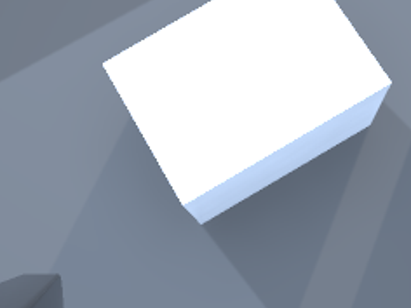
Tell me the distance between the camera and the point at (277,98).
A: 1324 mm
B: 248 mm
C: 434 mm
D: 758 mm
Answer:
B
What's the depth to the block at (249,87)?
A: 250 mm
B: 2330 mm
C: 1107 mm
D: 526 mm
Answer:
A
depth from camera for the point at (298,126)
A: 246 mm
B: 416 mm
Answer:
A
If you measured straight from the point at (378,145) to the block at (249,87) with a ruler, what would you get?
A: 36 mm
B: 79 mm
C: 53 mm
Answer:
B
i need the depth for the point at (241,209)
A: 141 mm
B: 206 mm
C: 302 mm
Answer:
C
